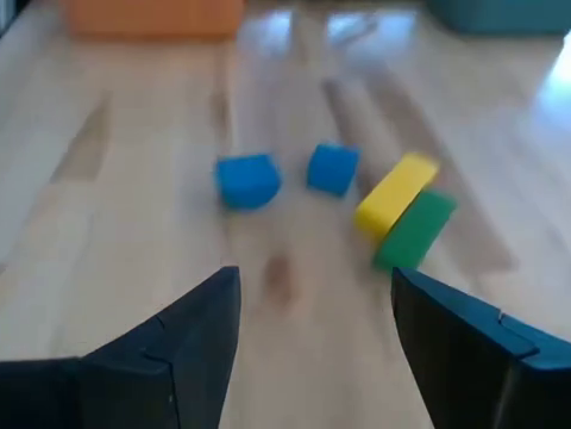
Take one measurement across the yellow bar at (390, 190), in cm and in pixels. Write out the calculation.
True span ≈ 2.3 cm
Edges: (380, 182), (407, 204)
Span in pixels = √((407 − 380)² + (204 − 182)²) = 35 px
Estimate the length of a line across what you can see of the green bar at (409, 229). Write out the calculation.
True span ≈ 2.5 cm
Edges: (397, 221), (432, 244)
Span in pixels = √((432 − 397)² + (244 − 221)²) = 42 px
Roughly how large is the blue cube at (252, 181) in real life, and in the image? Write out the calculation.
True span ≈ 3.9 cm
Edges: (218, 186), (279, 178)
Span in pixels = √((279 − 218)² + (186 − 178)²) = 62 px
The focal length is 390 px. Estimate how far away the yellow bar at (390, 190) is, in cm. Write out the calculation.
Distance from the camera = focal length × true span / span in pixels = 390 × 2.3 / 35 = 25.6 cm
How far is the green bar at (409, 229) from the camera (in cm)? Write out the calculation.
Distance from the camera = focal length × true span / span in pixels = 390 × 2.5 / 42 = 23.2 cm
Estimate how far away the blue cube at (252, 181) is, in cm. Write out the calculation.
Distance from the camera = focal length × true span / span in pixels = 390 × 3.9 / 62 = 24.5 cm
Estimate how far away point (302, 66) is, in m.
0.395
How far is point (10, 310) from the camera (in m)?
0.201
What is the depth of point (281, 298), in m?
0.216
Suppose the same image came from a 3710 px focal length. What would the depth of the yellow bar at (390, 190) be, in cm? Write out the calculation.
Distance from the camera = focal length × true span / span in pixels = 3710 × 2.3 / 35 = 243.8 cm
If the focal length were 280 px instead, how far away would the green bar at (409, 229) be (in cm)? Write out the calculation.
Distance from the camera = focal length × true span / span in pixels = 280 × 2.5 / 42 = 16.7 cm
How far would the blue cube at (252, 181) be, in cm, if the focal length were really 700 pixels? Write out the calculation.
Distance from the camera = focal length × true span / span in pixels = 700 × 3.9 / 62 = 44.0 cm
